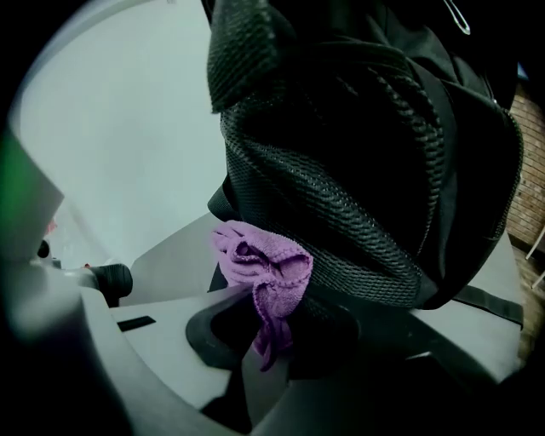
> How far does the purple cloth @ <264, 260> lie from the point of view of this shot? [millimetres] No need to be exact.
93
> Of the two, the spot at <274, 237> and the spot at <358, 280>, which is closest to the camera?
spot at <358, 280>
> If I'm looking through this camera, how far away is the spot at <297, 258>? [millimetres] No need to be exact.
84
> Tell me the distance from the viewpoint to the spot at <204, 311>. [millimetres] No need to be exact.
55
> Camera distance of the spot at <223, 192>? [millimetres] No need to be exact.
118
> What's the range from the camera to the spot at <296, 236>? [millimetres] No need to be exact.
96
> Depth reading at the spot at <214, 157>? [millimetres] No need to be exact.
470
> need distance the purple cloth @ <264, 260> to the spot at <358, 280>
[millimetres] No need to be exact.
65
